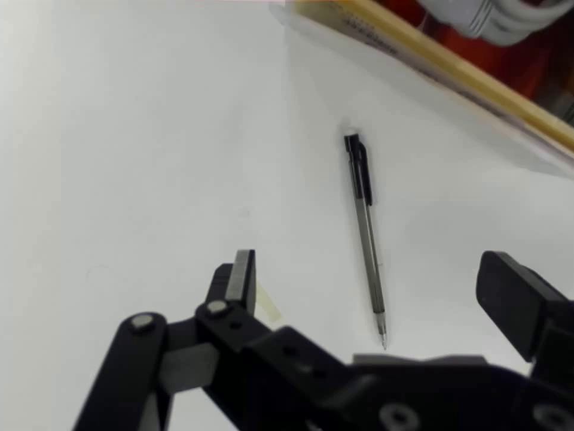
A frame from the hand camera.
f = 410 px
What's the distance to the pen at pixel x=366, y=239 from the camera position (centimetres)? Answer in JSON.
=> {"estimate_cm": 26.3}
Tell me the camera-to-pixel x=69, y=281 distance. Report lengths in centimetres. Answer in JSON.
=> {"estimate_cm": 27.1}
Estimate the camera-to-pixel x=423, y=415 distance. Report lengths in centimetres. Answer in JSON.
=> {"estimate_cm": 7.2}
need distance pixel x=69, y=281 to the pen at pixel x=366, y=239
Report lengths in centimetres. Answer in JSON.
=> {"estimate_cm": 19.8}
